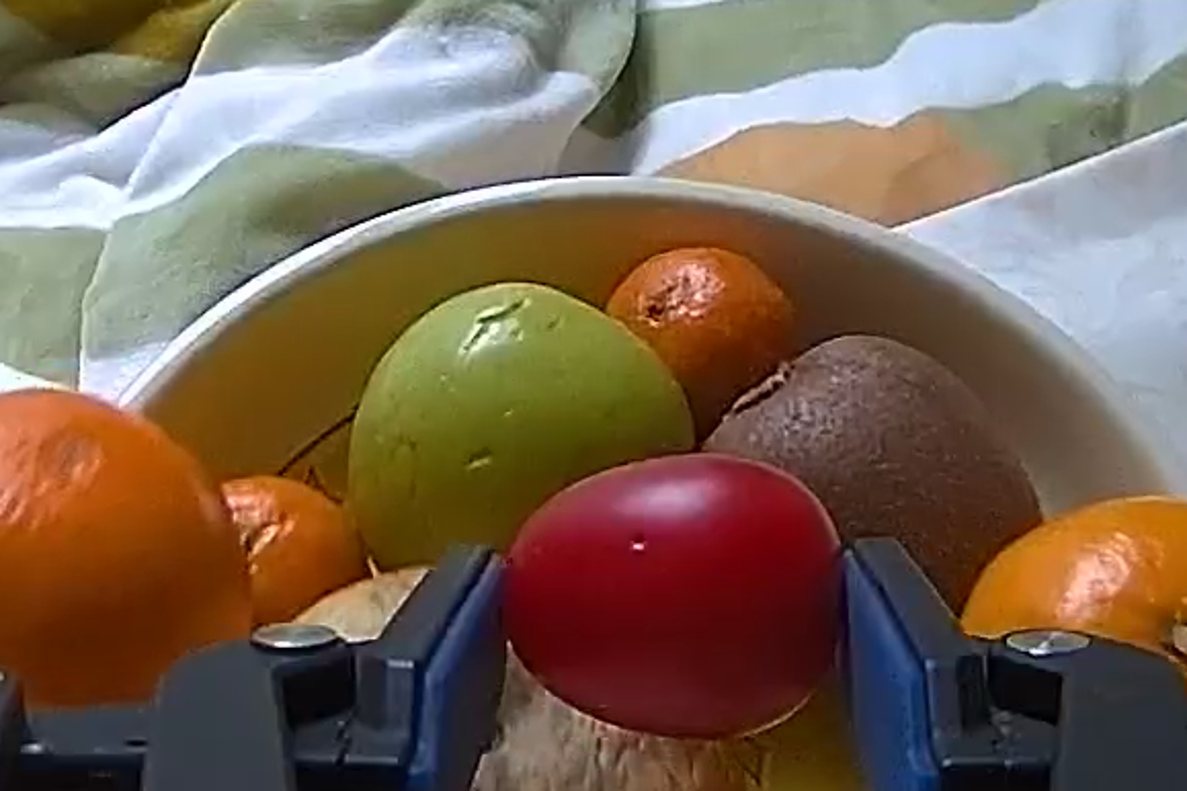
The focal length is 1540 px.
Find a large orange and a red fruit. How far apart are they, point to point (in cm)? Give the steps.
Large orange: at (44, 537), depth ≈ 17.0 cm
Red fruit: at (671, 593), depth ≈ 13.6 cm
Gap across the image ≈ 7.5 cm
Depth gap = 17.0 - 13.6 = 3.4 cm
Straight-line distance = √(gap across the image² + depth gap²) = √(7.5² + 3.4²) = 8.2 cm
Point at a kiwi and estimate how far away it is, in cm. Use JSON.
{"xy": [876, 427], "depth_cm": 23.4}
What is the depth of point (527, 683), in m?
0.184
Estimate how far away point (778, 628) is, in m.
0.138
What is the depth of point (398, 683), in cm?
11.3
